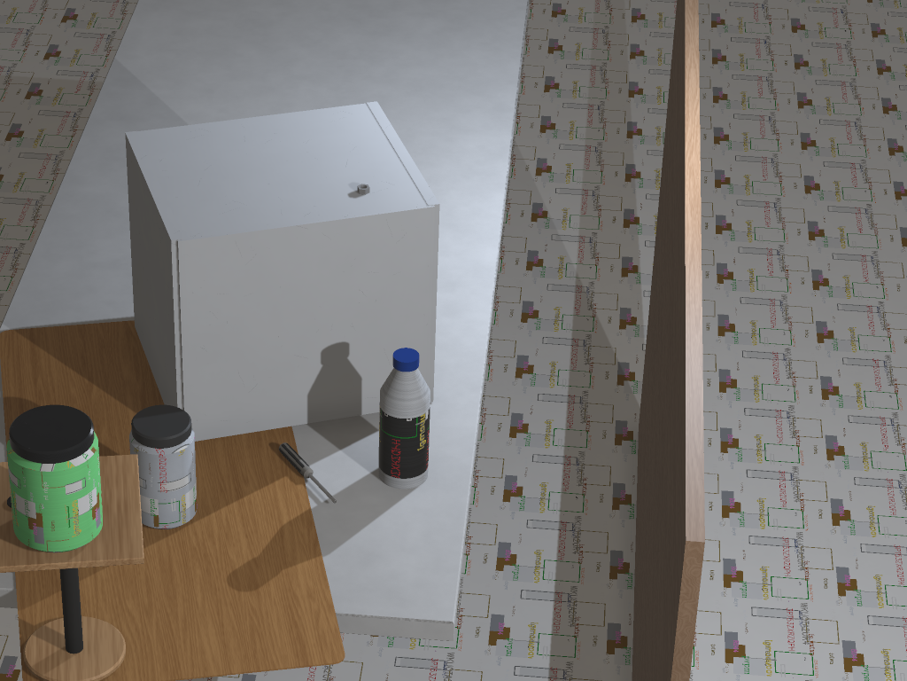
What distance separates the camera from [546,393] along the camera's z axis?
14.838 feet

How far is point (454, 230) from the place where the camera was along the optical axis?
131.34 inches

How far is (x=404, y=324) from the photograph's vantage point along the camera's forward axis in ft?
9.554

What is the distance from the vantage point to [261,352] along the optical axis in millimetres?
2870

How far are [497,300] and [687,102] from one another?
1.461m

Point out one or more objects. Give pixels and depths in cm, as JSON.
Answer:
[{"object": "bottle", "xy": [404, 423], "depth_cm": 279.7}]

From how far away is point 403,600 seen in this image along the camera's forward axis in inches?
105.58

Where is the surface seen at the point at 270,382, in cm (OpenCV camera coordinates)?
(-21.6, 5.0, 289.8)

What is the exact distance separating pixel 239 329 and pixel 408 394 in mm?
219

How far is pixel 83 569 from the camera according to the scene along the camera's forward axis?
8.876 feet

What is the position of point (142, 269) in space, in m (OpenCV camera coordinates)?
(-0.379, -0.087, 2.984)

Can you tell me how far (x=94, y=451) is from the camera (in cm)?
238.9

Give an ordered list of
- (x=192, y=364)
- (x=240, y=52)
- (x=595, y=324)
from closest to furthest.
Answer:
1. (x=192, y=364)
2. (x=240, y=52)
3. (x=595, y=324)

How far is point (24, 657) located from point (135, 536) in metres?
0.226

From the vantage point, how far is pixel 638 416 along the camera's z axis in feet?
14.668

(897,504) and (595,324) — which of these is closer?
(897,504)

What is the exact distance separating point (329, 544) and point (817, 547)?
160.2 centimetres

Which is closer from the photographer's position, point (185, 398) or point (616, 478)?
point (185, 398)
